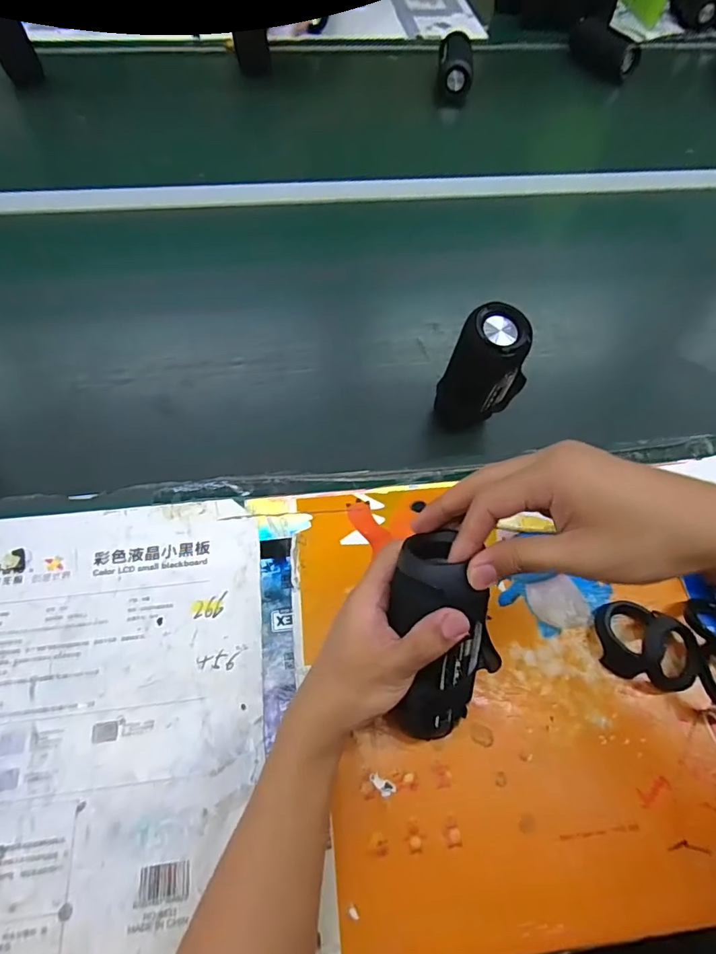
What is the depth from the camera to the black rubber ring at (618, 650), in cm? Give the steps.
Opposite edges: (624, 601), (625, 680)
True span across the line of sight ≈ 7.1 cm
Span in pixels = sqrt((625 - 624)^2 + (680 - 601)^2) = 79 px
Focal length ≈ 490 px
Distance from the camera = focal length * true span / span in pixels = 490 * 7.1 / 79 = 44.0 cm
